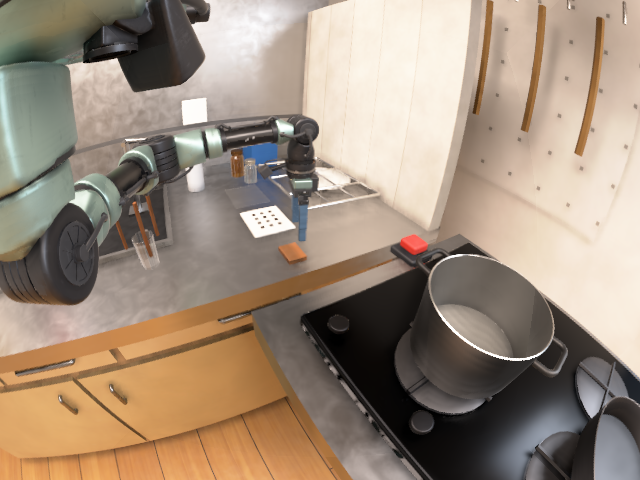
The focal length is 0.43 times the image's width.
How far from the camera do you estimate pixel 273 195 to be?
3.374 feet

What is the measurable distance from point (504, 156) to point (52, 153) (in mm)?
1440

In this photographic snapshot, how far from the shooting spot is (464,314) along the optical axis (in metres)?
0.467

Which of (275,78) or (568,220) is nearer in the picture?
(568,220)

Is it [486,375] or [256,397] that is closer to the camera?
[486,375]

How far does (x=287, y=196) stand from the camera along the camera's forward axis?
1027 millimetres

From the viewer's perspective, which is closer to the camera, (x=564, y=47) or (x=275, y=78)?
(x=564, y=47)

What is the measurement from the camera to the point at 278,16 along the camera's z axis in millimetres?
1039

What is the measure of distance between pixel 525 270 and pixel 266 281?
1214 mm

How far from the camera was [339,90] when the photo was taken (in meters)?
1.084

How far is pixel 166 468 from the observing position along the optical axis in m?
0.808

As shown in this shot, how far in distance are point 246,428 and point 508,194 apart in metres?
1.665

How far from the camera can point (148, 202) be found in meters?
0.587

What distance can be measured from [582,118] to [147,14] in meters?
1.323

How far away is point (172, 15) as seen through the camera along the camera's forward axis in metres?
0.139

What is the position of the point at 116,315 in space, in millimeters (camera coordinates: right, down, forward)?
(-458, 170, 488)

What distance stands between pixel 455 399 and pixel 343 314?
250 millimetres

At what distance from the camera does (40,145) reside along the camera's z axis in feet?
0.352

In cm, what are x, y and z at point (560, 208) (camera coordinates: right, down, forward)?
(103.0, -13.5, 86.3)

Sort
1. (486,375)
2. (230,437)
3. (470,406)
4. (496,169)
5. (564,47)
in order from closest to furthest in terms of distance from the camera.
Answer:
(486,375)
(470,406)
(564,47)
(230,437)
(496,169)

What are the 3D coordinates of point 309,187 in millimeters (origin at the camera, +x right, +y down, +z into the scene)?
(-23, -114, 591)

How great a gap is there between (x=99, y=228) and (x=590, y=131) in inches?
55.60

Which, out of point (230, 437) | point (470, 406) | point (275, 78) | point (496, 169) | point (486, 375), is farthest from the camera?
point (275, 78)
